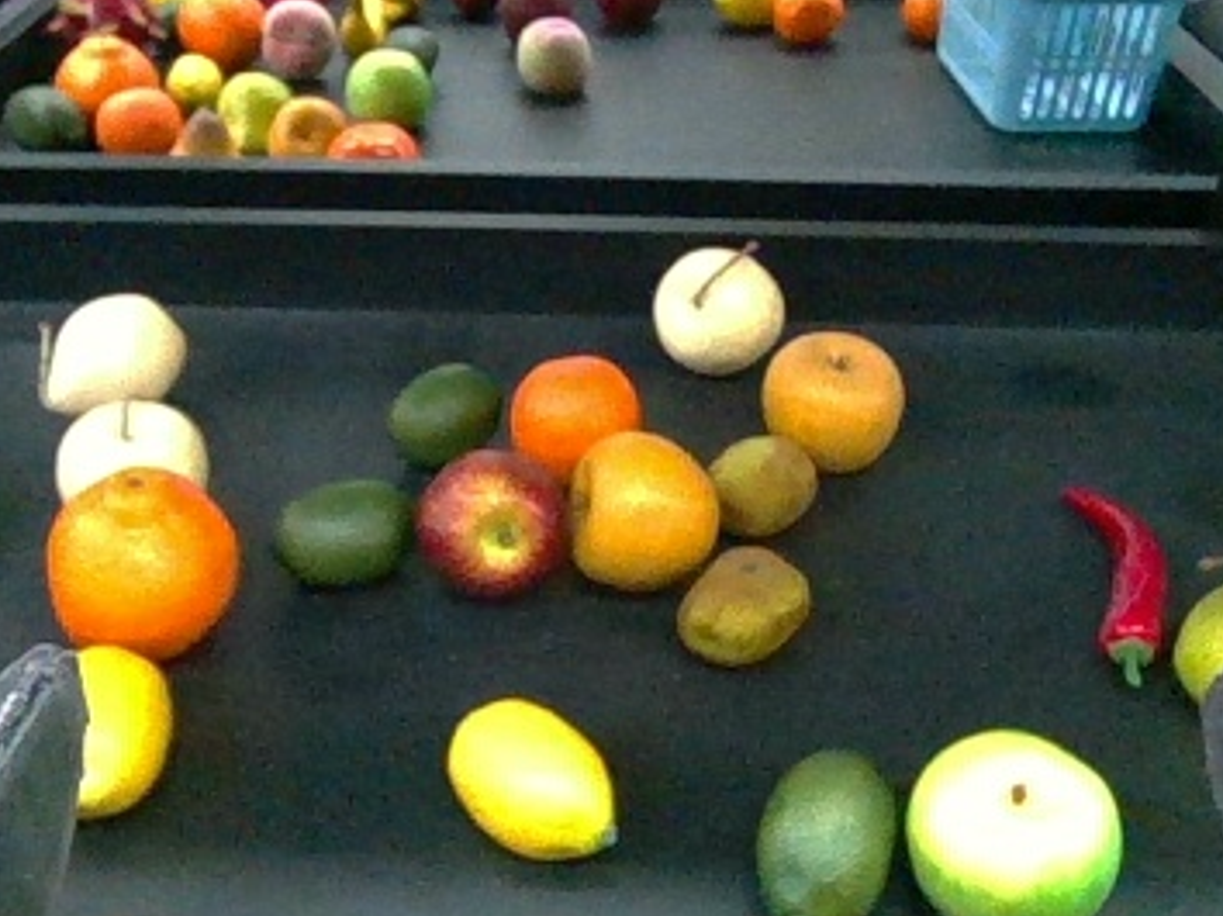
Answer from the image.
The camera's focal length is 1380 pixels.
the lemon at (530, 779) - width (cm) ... 8.8
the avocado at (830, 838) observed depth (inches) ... 22.4
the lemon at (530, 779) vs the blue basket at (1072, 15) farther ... blue basket
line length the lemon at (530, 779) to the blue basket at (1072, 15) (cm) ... 102.7
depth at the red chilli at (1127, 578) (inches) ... 29.3
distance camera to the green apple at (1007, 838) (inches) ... 21.6
